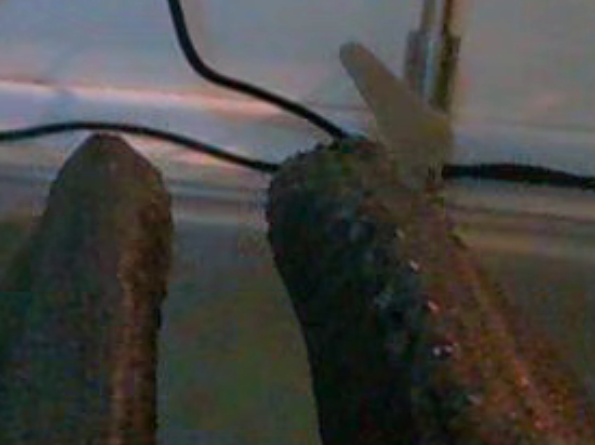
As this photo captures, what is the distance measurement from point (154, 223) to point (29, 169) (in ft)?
1.223

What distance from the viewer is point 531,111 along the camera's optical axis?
0.521 m

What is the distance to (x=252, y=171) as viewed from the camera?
0.487 m

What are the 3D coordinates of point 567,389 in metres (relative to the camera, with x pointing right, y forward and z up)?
(0.019, 0.069, -0.012)

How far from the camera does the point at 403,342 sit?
71mm

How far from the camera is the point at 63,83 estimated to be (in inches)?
19.47

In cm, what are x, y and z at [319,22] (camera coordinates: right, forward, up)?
(1.2, 48.7, 11.4)

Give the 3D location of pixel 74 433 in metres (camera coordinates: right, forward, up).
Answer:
(-0.015, 0.060, -0.014)

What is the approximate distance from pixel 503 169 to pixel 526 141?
23 mm

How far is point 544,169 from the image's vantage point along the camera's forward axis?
1.699 ft

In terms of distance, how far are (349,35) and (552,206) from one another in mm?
142

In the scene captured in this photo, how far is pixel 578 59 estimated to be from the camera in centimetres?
51.2

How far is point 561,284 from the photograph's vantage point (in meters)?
0.446

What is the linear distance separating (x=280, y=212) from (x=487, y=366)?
0.128 feet

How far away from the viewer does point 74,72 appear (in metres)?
0.492

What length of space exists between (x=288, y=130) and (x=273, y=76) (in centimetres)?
3.3

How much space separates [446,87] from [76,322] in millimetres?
407

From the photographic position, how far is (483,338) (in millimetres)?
70
